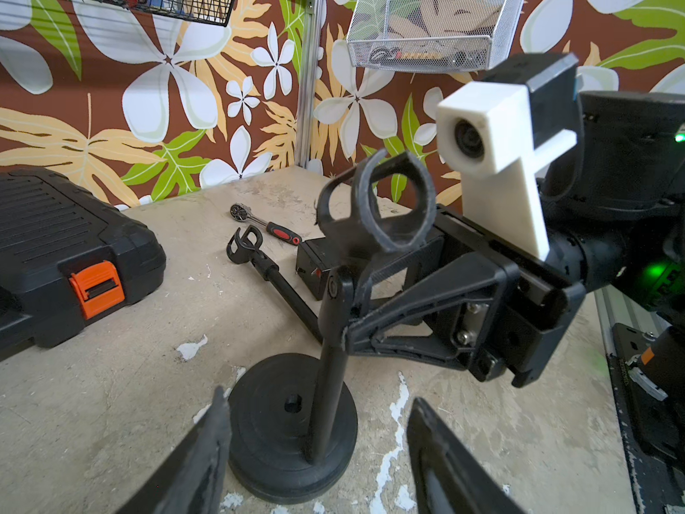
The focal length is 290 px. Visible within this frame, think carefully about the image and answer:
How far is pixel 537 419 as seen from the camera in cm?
29.7

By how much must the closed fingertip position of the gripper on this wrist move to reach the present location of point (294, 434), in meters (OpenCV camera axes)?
(-0.031, 0.079, 0.126)

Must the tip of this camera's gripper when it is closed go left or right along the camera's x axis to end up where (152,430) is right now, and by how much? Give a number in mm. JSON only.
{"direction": "left", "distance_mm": 145}

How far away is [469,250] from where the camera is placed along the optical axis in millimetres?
161

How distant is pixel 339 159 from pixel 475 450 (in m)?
0.722

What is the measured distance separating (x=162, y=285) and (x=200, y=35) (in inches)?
17.84

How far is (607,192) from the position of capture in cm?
17.4

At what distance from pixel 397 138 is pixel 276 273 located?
1.679 ft

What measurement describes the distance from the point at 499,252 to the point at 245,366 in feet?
0.792

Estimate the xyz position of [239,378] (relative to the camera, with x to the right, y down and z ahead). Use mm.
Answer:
(-100, 108, 271)

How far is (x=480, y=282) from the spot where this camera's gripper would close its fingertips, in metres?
0.094

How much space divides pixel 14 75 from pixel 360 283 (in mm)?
533

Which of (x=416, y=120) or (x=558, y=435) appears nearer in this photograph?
(x=558, y=435)

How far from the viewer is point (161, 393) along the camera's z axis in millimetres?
244

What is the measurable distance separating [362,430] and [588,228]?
22.0 centimetres

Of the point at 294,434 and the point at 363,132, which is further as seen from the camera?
the point at 363,132

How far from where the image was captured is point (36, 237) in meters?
0.259

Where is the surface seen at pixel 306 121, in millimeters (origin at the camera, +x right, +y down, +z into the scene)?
(-107, -369, 825)

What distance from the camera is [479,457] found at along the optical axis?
0.257 m

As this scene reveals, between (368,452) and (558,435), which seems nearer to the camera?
(368,452)

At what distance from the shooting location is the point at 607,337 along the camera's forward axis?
1.395ft

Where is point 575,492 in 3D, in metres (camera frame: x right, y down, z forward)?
(0.189, 0.180, 0.251)

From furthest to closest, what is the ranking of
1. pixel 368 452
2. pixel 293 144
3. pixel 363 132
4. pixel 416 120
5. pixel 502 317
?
pixel 293 144
pixel 363 132
pixel 416 120
pixel 368 452
pixel 502 317

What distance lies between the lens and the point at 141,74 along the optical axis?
0.457 m

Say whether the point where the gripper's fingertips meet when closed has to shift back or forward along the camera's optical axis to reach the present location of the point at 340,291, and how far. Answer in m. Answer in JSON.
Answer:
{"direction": "forward", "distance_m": 0.041}

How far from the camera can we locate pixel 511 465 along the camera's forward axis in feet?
0.845

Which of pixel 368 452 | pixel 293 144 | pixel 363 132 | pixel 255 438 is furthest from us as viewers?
pixel 293 144
